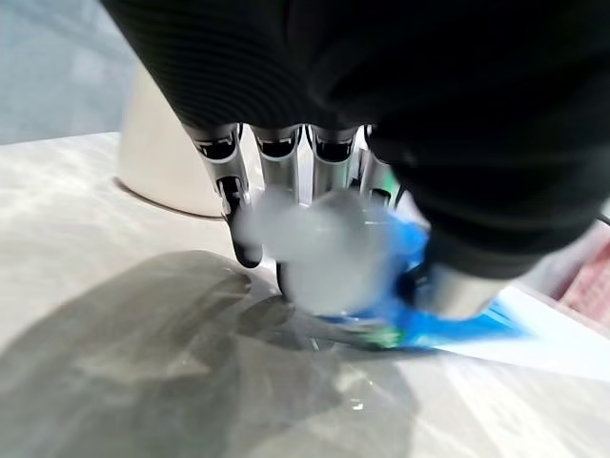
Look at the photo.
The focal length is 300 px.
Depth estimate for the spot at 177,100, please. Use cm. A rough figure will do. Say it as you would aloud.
eight centimetres
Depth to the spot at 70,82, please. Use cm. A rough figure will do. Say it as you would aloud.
forty-two centimetres
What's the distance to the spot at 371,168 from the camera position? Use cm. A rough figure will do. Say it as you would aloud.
fifteen centimetres
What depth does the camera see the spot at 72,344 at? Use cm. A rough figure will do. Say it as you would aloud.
thirteen centimetres
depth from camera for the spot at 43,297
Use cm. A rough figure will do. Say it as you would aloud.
fifteen centimetres
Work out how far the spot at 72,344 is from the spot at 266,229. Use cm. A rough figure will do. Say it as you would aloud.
ten centimetres
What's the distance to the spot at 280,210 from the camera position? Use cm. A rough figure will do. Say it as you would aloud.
fourteen centimetres
